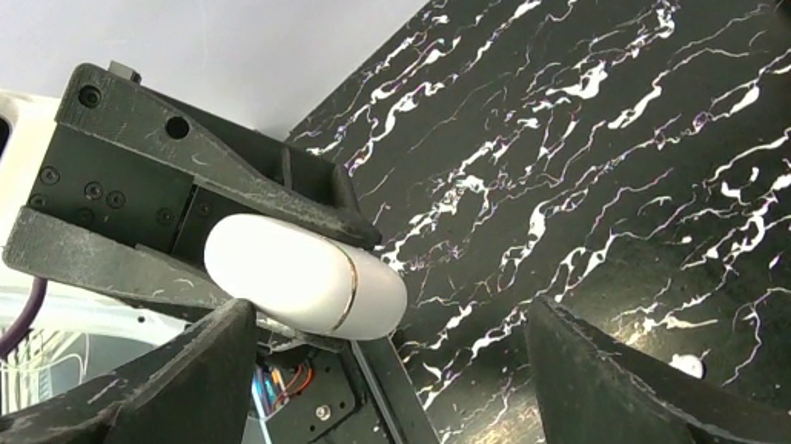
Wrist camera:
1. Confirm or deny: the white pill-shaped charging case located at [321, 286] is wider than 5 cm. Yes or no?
No
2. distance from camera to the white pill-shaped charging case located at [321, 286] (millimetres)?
143 mm
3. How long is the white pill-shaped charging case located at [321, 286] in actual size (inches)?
2.2 in
